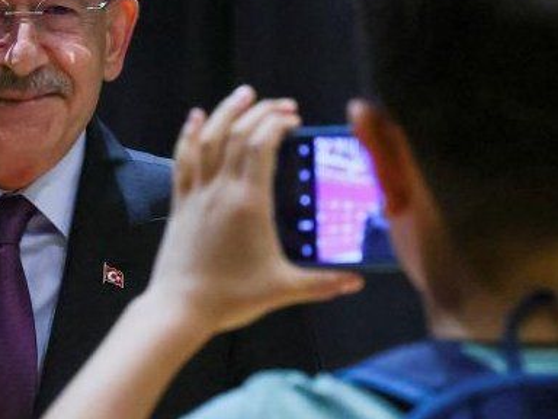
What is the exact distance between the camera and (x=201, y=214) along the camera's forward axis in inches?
48.2

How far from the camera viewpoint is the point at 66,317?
8.47 ft

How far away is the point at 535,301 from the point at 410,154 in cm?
12

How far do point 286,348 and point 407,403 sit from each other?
1511 millimetres

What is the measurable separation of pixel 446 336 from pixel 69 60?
5.31ft

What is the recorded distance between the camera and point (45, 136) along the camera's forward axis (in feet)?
8.76

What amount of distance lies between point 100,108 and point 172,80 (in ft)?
0.63

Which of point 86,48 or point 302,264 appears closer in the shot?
point 302,264

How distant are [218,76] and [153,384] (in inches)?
137

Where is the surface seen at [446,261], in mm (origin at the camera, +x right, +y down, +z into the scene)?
(105, 32, 1162)

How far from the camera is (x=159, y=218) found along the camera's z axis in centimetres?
271

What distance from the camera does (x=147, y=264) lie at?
2674 millimetres

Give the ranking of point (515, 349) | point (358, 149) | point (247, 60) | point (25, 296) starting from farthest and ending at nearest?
point (247, 60) > point (25, 296) > point (358, 149) > point (515, 349)

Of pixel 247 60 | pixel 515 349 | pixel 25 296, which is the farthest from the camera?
pixel 247 60

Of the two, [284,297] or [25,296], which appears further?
[25,296]

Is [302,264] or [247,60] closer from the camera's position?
[302,264]

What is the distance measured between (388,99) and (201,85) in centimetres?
347

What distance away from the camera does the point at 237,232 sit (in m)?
1.23

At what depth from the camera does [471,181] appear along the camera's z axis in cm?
113

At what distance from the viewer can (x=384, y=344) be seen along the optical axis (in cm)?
459

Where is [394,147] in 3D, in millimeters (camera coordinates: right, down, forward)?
(72, -39, 1163)

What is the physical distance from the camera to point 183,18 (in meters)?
4.61

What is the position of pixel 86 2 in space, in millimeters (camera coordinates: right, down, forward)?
(-290, -313, 2762)
